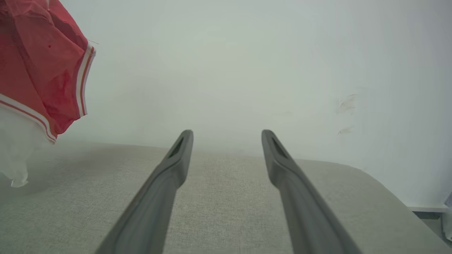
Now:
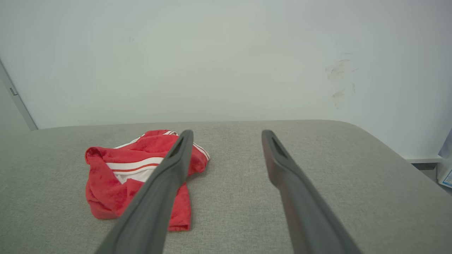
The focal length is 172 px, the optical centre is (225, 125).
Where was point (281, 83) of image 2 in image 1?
[283, 113]
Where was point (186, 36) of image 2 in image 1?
[180, 48]
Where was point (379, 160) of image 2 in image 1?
[406, 239]
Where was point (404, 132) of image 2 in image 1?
[409, 178]
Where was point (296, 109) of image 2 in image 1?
[296, 143]
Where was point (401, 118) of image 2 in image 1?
[408, 163]
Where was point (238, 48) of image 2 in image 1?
[239, 69]
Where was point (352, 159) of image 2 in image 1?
[375, 237]
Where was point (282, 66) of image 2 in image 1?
[285, 94]
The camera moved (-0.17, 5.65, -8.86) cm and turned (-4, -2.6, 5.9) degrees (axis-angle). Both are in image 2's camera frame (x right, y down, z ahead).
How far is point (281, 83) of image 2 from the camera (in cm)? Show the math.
Same point in image 1: (283, 113)
Lens distortion: small
Corrected for the turn = (283, 113) rotated by (4, 2.6, -5.9) degrees = (290, 94)
Shift in y = 94 - 83 = 11 px
Pixels from centre = 94 - 125 = -31 px
Depth = (focal length * move down - pixels from centre * move ahead) / shift = (172 * 5.65 - (-31) * (-8.86)) / 11 = (971.8 - 274.66) / 11 = 697.14 / 11 = 63.4 cm
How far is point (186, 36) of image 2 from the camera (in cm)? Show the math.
Same point in image 1: (180, 48)
Lens distortion: small
Corrected for the turn = (180, 48) rotated by (4, 2.6, -5.9) degrees = (178, 39)
Shift in x = 178 - 186 = -8 px, too small to triangulate
Depth ≈ 59.8 cm
